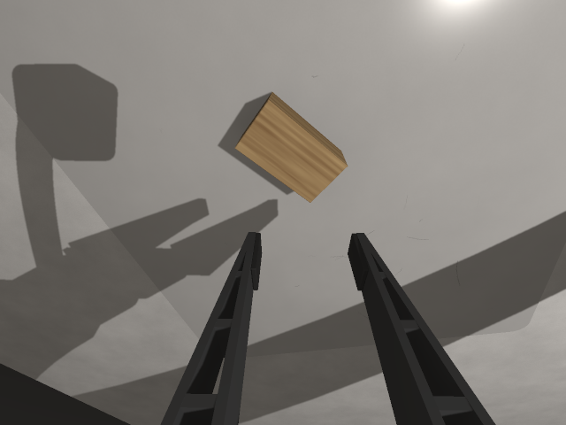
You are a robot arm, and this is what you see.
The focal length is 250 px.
[request] Which one's nearer, the block seen at [291, 149] or the spot at [494, 346]? Reply in plain English.
[reply] The block seen at [291, 149] is nearer the lens.
[request] Which one's nearer, the spot at [393, 238] or the spot at [241, 421]? Reply in plain English.
[reply] The spot at [393, 238] is nearer the lens.
[request] Which one's nearer, the spot at [298, 86] or the spot at [304, 264]? Reply in plain English.
[reply] The spot at [298, 86] is nearer the lens.
[request] Which one's nearer, the spot at [349, 216] or the spot at [188, 81]? Reply in plain English.
[reply] The spot at [188, 81] is nearer the lens.
[request] Measure how far the block seen at [291, 149] and the spot at [188, 81] are from each other. Use cm. Reply in plain English.
[reply] Best guess: 7.4 centimetres.
[request] What distance is there between the spot at [349, 216] and the spot at [494, 346]? Use cm. Reply in plain English.
[reply] I get 26.4 centimetres.
